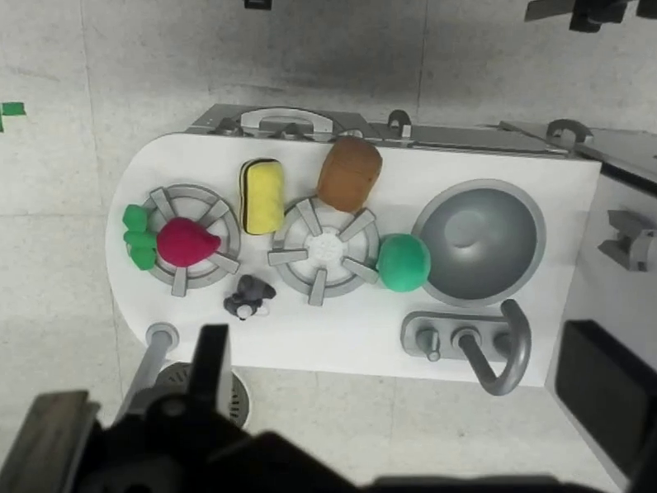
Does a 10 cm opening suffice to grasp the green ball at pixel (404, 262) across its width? yes
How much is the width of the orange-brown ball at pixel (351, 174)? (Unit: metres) about 0.059 m
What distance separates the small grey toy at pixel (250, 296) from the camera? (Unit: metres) about 0.740 m
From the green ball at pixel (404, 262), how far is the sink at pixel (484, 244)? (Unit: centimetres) about 12.9 cm
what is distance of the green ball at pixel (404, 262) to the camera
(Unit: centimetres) about 68.1 cm
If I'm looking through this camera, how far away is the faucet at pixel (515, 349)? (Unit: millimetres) about 597 mm
